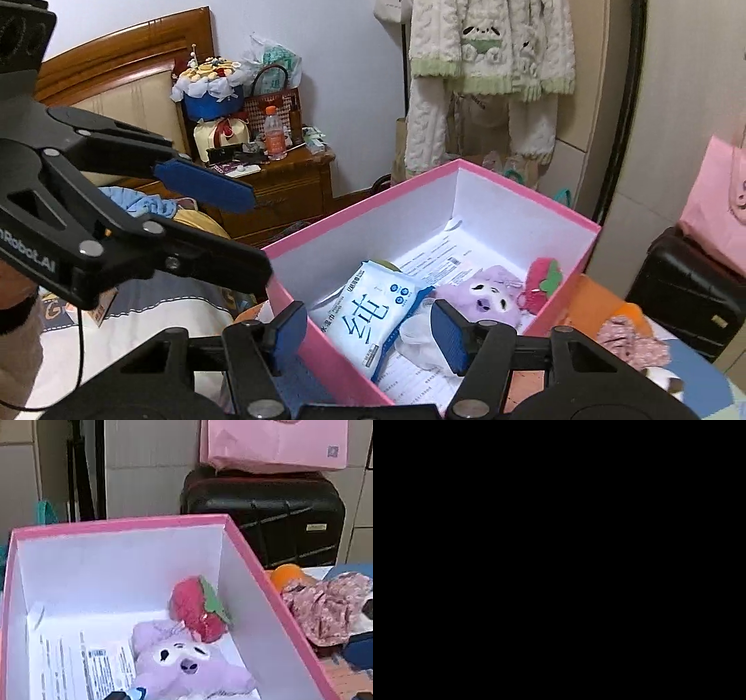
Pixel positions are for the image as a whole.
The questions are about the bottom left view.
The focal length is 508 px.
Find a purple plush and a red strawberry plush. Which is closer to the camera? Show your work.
Purple plush: at (187, 669), depth ≈ 40.1 cm
Red strawberry plush: at (201, 607), depth ≈ 45.9 cm
Depths: 40.1 < 45.9
Answer: purple plush
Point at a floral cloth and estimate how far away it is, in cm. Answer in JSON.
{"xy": [324, 602], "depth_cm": 46.9}
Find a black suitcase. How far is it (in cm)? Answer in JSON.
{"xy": [265, 518], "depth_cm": 105.2}
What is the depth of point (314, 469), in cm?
107.9
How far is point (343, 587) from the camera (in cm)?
47.0
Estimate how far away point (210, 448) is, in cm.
101.5
